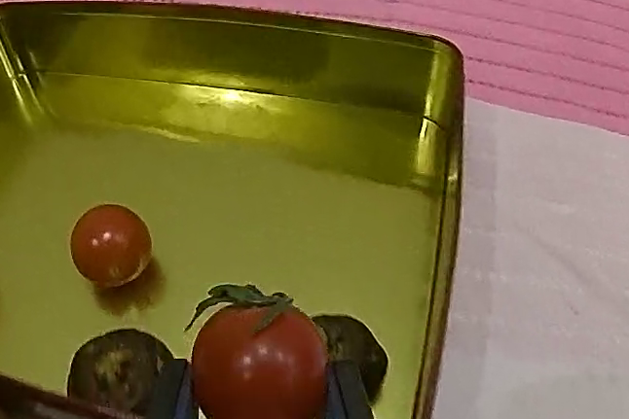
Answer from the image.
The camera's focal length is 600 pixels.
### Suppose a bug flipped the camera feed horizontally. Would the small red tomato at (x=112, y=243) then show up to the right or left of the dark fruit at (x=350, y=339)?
Right

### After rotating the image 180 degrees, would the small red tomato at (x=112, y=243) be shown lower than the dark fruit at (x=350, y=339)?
Yes

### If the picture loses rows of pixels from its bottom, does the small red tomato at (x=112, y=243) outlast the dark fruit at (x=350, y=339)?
Yes

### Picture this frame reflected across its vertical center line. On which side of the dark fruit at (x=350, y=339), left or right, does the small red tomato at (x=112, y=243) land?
Right

